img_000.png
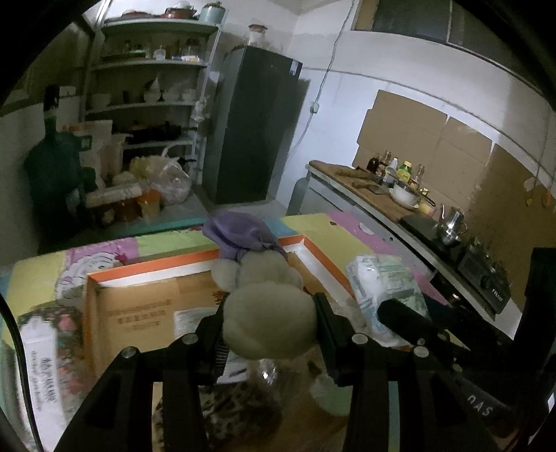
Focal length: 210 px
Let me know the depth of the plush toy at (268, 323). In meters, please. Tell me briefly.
Approximately 0.084 meters.
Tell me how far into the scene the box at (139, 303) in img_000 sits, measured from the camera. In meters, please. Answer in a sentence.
That's 0.187 meters.
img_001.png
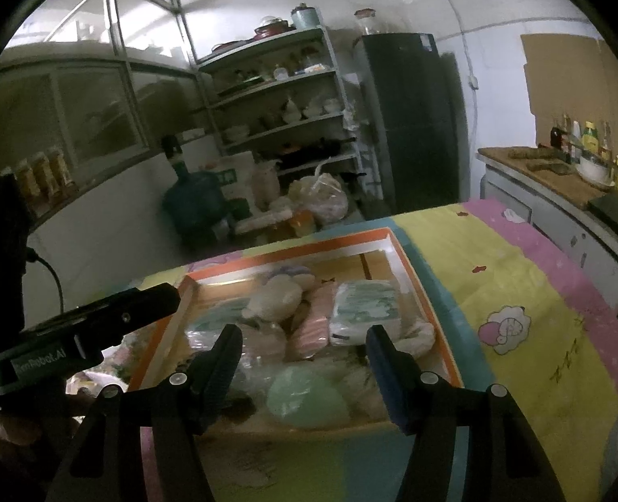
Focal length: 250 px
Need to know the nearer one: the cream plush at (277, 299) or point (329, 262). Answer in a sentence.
That would be the cream plush at (277, 299).
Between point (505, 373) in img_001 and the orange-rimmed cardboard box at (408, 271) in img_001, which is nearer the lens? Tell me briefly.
Point (505, 373) in img_001, it seems.
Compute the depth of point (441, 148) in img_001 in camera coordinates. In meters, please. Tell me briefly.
Roughly 1.590 meters from the viewpoint.
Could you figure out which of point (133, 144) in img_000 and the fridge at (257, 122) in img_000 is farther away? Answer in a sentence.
The more distant is the fridge at (257, 122) in img_000.
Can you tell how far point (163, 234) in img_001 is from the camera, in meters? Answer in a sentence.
Its depth is about 0.899 meters.
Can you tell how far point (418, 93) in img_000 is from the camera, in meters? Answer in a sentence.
That's 0.893 meters.
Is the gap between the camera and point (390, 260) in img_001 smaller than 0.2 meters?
no
